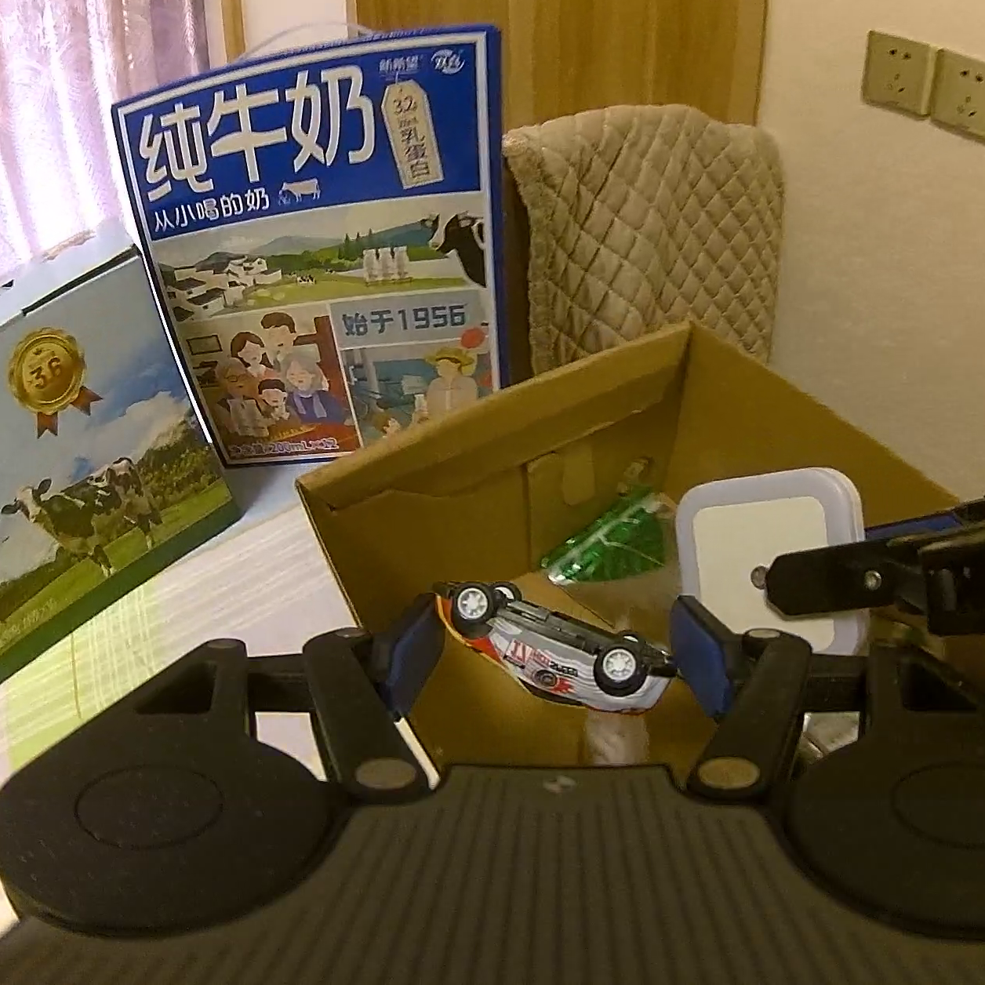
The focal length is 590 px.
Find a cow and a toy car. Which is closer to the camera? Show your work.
Cow: at (459, 236), depth ≈ 30.5 cm
Toy car: at (560, 657), depth ≈ 13.2 cm
Comparison: 13.2 < 30.5
Closer to the camera: toy car
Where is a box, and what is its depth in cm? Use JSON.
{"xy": [85, 477], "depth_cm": 25.2}
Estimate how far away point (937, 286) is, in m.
0.542
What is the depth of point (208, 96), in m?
0.223
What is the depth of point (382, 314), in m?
0.331
